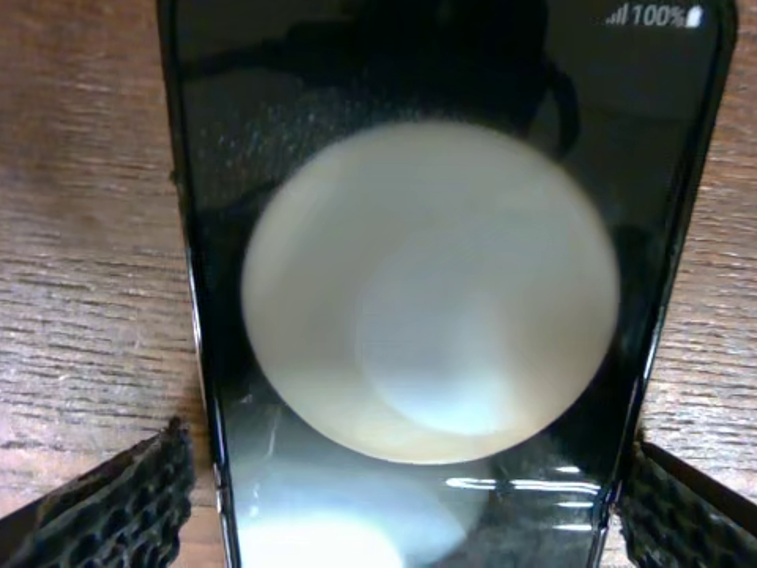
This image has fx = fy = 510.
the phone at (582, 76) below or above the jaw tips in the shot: above
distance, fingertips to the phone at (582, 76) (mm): 71
